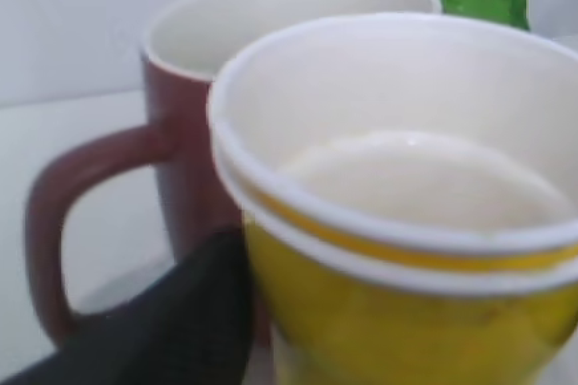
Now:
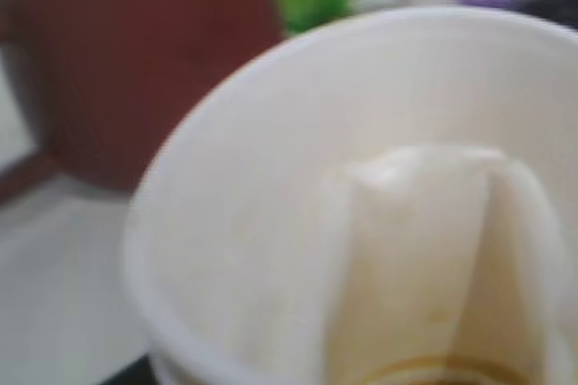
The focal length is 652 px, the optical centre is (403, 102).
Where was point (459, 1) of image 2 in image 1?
out of view
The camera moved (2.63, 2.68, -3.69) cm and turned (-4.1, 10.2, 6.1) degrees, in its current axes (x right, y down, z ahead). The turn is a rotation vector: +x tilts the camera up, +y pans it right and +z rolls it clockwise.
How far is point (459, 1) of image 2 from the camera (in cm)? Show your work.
In image 1: out of view, so can't triangulate
Depth ≈ 21.9 cm
